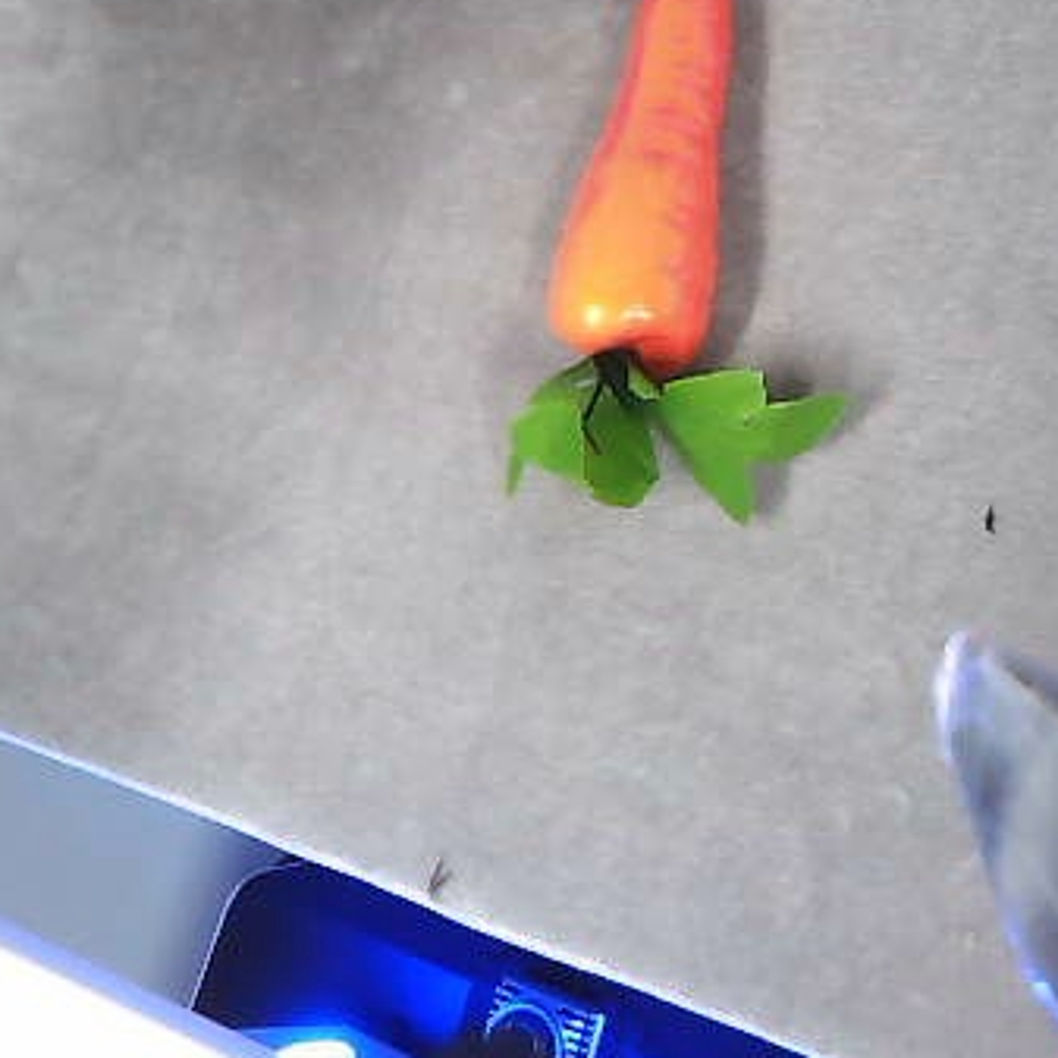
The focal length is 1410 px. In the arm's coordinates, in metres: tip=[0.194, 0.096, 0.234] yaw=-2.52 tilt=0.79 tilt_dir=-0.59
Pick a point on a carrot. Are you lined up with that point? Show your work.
Carrot: pixel (642, 246)
Where the gripper would land if lowered straight down: (769, 834)
Offset right in the picture: about -0.017 m
Offset up in the picture: about 0.136 m
Picture right, in the arm's axes = (cos(yaw), sin(yaw)) = (cos(-2.52), sin(-2.52)) = (-0.813, -0.582)
Picture up, in the arm's axes = (-sin(yaw), cos(yaw)) = (0.582, -0.813)
Move = offset right * picture right + offset up * picture up = -0.017 * (-0.813, -0.582) + 0.136 * (0.582, -0.813) = (0.093, -0.101) m
Goal = tip + move = (0.194, 0.096) + (0.093, -0.101) = (0.287, -0.005) m
Length of the move = sqrt(0.093^2 + (-0.101)^2) = 0.137 m
Lined up (within 0.02 m)? 0.137 >= 0.02, so no
